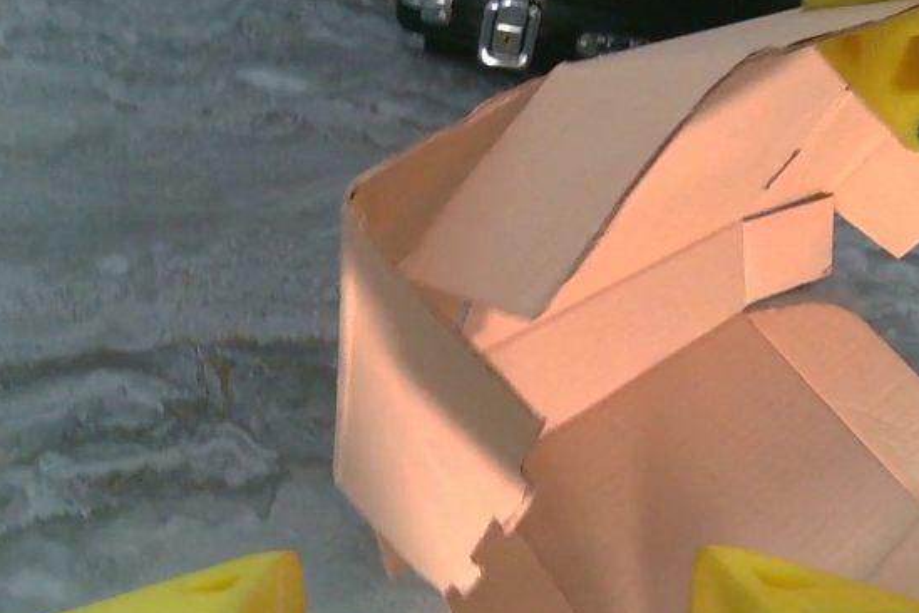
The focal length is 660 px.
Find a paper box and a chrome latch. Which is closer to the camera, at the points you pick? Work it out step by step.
Paper box: at (571, 412), depth ≈ 23.3 cm
Chrome latch: at (513, 4), depth ≈ 27.9 cm
Comparison: 23.3 < 27.9
Closer: paper box
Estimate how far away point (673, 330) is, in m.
0.25
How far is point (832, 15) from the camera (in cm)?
11.2
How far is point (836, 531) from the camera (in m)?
0.23
